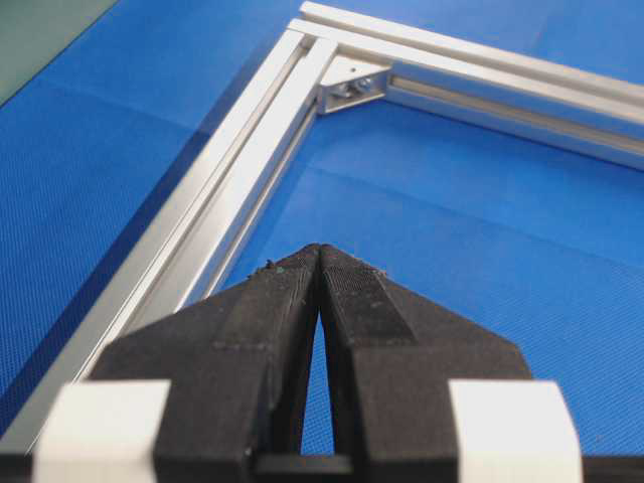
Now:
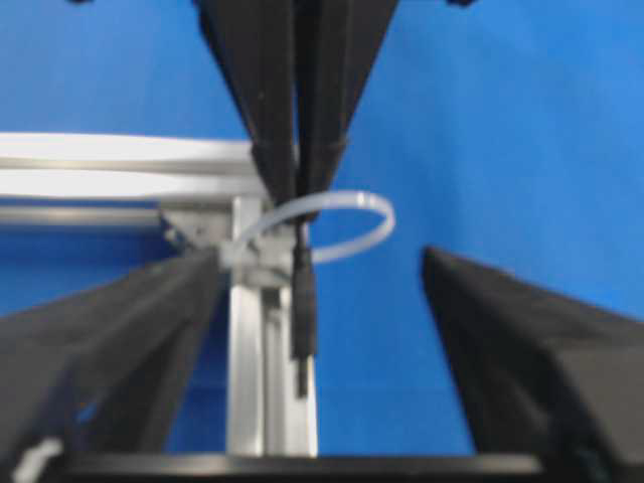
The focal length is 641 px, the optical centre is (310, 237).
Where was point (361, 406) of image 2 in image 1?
out of view
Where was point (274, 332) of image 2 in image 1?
out of view
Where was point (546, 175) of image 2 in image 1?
out of view
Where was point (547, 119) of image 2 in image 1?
out of view
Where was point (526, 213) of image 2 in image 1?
out of view
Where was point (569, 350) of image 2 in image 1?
on the gripper
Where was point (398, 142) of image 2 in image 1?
out of view
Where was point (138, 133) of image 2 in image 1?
out of view
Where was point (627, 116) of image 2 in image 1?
out of view
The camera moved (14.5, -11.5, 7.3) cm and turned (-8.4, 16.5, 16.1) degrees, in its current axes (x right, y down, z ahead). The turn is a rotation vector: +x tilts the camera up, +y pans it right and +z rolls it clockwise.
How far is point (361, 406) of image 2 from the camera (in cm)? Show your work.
Match in image 1: out of view, so can't triangulate
Depth by eye ≈ 24.9 cm
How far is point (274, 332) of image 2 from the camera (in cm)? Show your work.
Match in image 1: out of view, so can't triangulate
Depth by eye ≈ 23.4 cm
